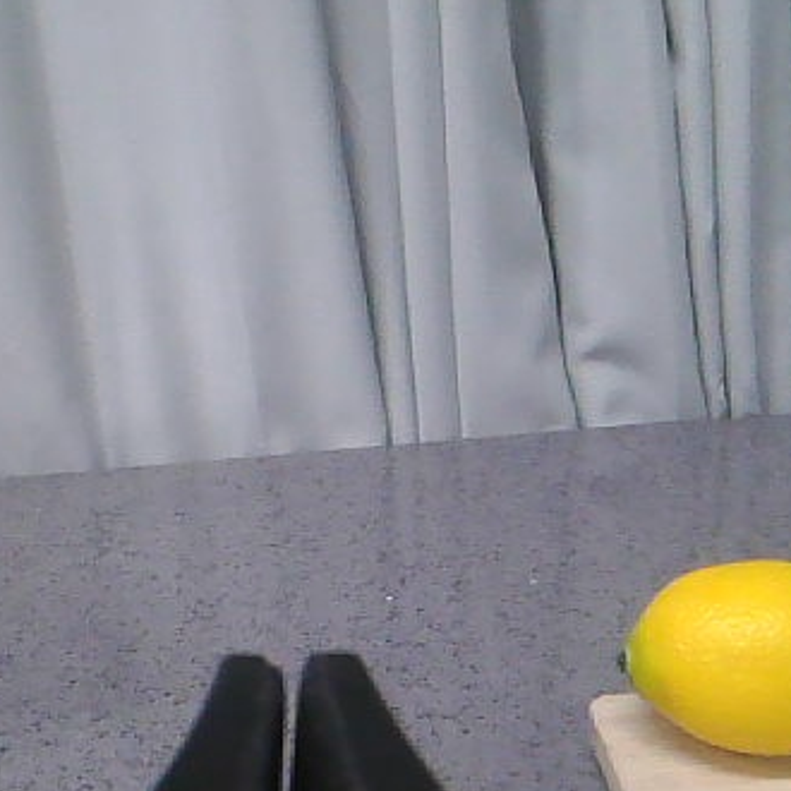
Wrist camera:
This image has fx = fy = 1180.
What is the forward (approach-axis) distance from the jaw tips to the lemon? 23.5 centimeters
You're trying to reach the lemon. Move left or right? right
